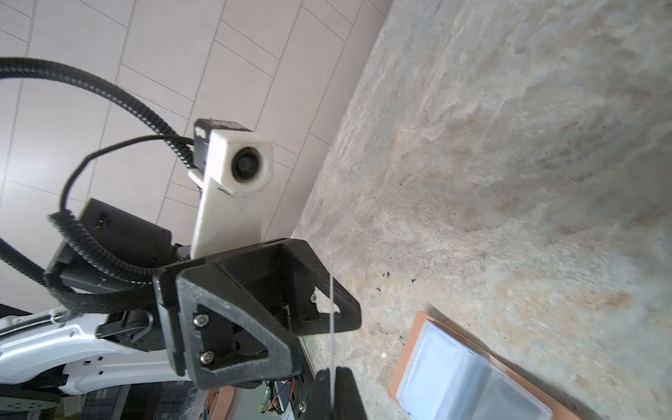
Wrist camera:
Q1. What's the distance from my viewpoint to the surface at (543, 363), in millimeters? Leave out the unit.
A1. 220

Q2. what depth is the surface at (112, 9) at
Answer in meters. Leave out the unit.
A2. 0.513

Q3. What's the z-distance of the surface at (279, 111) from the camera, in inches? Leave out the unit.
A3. 26.9

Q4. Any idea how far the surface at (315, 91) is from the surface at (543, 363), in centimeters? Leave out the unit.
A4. 66.3

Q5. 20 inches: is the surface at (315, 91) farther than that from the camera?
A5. yes

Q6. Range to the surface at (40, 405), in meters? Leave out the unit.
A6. 0.311

